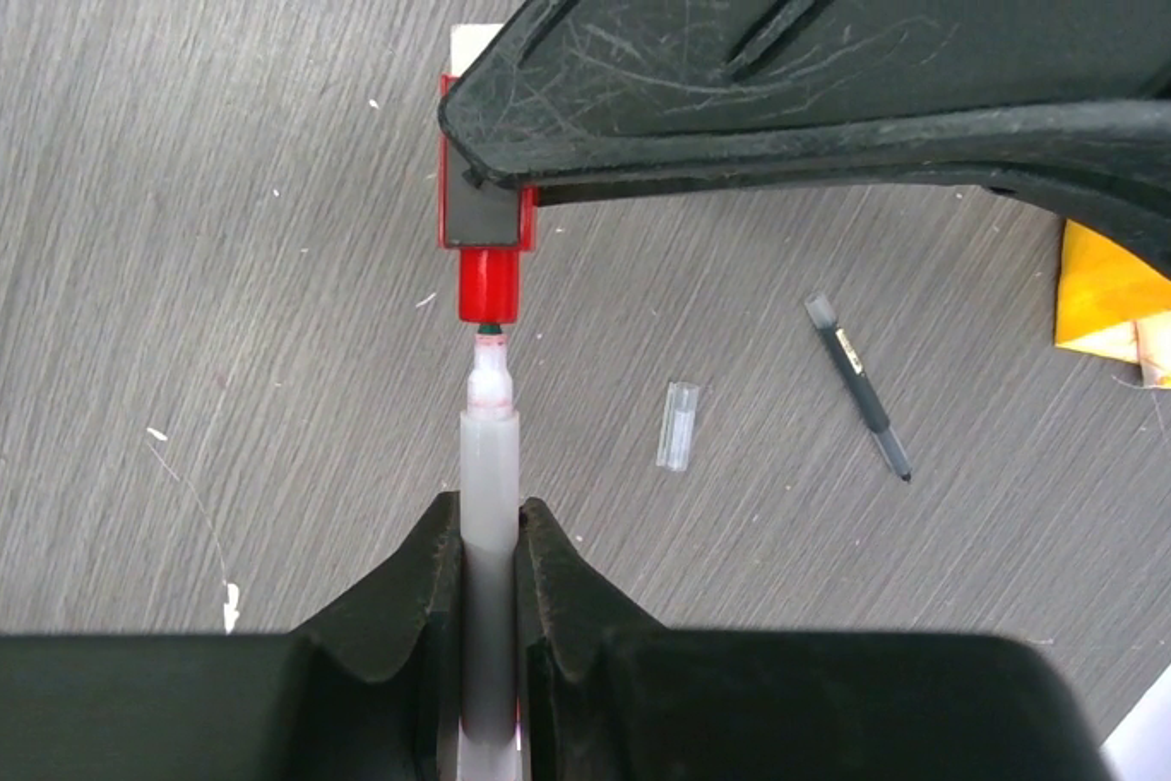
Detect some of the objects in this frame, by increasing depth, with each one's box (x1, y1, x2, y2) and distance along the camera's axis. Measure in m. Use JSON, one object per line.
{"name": "black pen", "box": [805, 295, 911, 481], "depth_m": 0.329}
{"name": "clear plastic cap", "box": [656, 382, 700, 473], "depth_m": 0.337}

